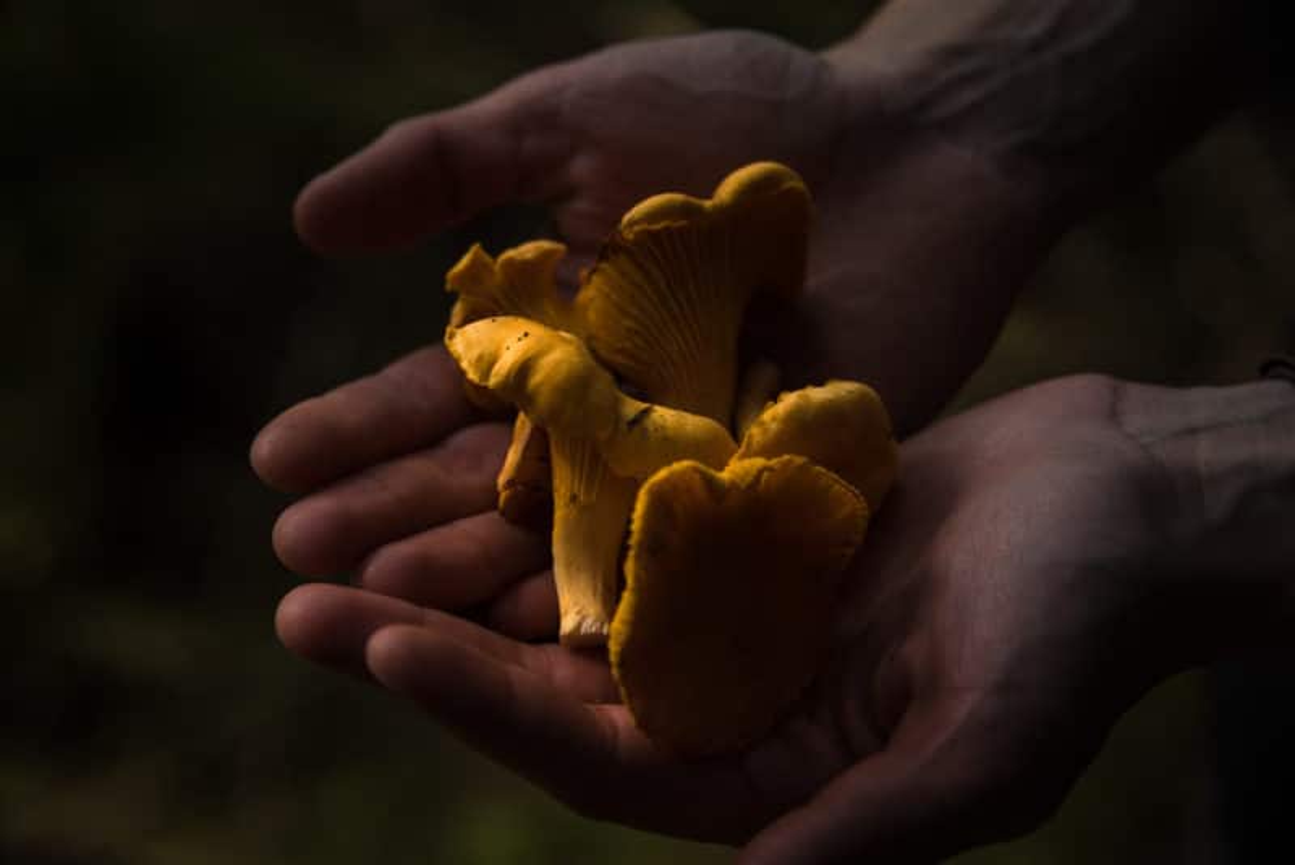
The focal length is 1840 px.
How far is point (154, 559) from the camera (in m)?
0.615
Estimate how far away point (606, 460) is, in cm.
40.8
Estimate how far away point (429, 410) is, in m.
0.466
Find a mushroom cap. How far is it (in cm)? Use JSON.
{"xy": [729, 596], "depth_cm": 38.1}
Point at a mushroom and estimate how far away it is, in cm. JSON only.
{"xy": [581, 449], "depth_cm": 41.1}
